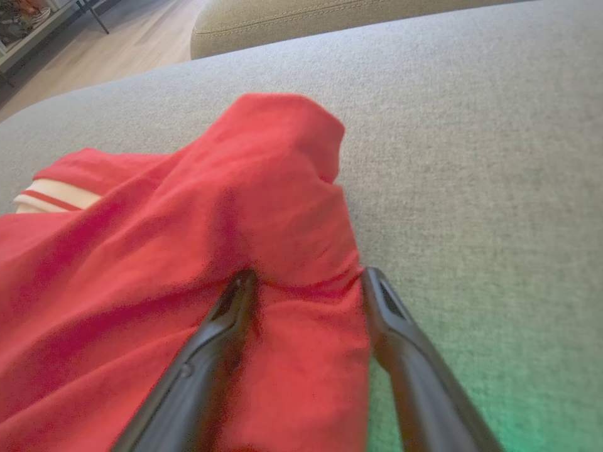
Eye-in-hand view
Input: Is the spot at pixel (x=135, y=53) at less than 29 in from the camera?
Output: No
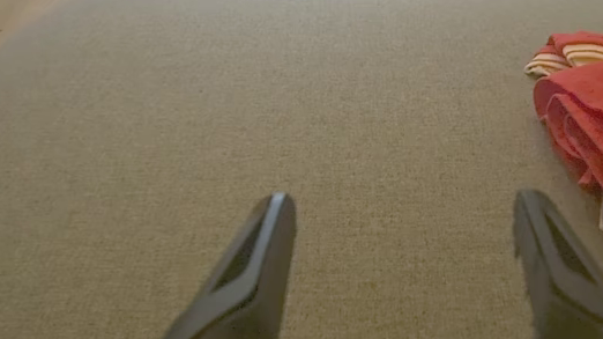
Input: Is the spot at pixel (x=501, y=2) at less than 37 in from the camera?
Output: Yes
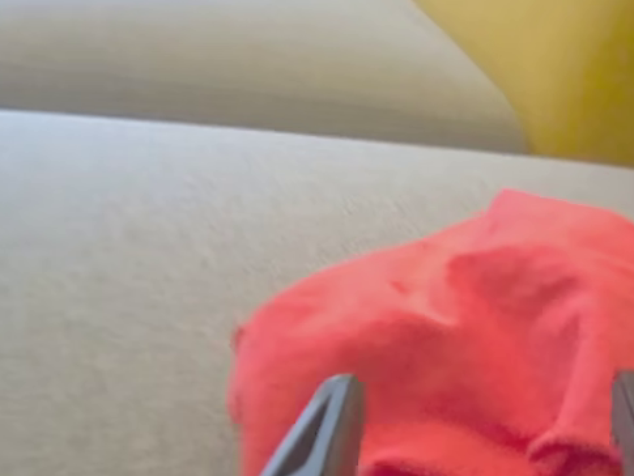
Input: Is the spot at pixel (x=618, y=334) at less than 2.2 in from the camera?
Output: No
